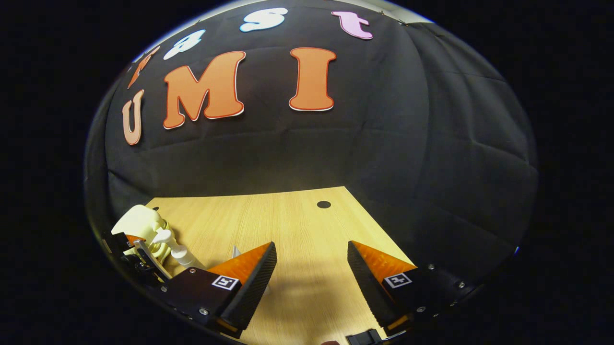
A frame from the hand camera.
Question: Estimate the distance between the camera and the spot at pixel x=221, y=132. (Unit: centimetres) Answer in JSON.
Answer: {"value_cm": 46.5}

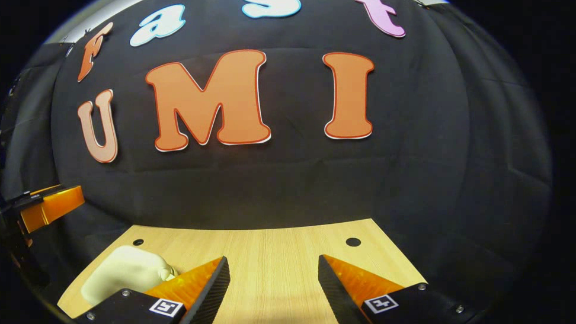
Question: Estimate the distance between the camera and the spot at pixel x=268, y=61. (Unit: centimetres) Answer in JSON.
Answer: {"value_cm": 43.3}

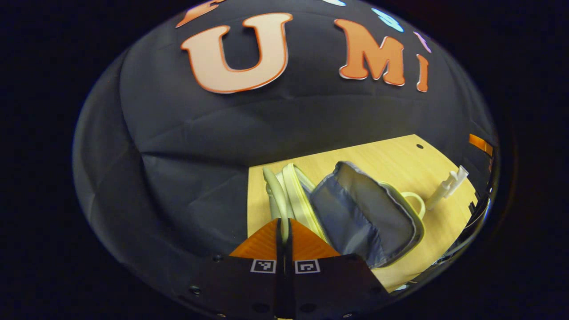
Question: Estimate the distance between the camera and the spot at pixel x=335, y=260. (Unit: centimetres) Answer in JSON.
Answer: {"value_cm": 6.1}

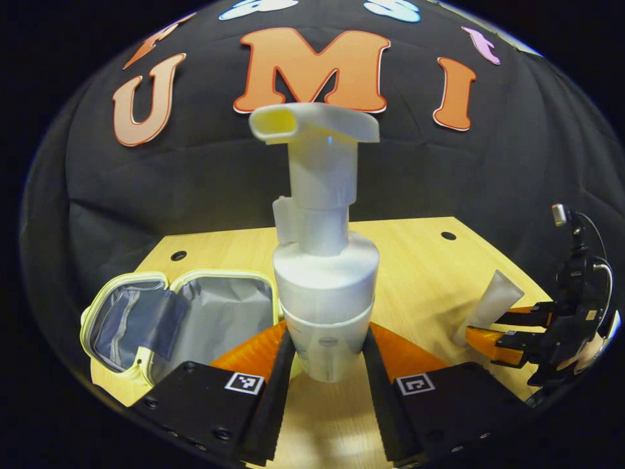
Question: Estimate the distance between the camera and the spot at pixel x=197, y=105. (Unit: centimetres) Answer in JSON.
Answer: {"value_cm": 37.4}

